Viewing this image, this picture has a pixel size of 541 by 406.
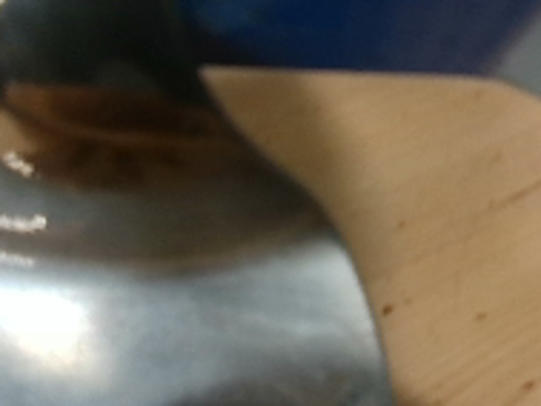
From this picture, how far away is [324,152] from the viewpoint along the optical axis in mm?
116

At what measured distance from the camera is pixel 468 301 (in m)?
0.13

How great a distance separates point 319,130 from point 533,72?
0.151 ft

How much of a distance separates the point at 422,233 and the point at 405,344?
17mm

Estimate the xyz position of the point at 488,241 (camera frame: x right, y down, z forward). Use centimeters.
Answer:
(3.2, 0.6, 12.5)

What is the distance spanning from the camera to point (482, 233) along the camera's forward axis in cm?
12.5

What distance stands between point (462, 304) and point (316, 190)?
0.096 ft

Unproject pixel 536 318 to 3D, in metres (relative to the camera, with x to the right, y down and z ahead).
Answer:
(0.040, 0.018, 0.130)

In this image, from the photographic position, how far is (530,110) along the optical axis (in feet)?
0.40

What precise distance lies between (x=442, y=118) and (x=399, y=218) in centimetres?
1.5

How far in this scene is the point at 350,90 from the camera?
0.379 ft

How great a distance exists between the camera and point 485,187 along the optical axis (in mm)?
123

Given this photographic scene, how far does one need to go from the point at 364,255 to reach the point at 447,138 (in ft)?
0.07

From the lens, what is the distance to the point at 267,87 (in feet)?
0.37

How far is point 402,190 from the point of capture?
0.395ft

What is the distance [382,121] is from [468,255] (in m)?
0.02

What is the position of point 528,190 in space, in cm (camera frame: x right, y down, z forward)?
(3.8, -0.2, 12.5)

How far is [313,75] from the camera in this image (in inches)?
4.48
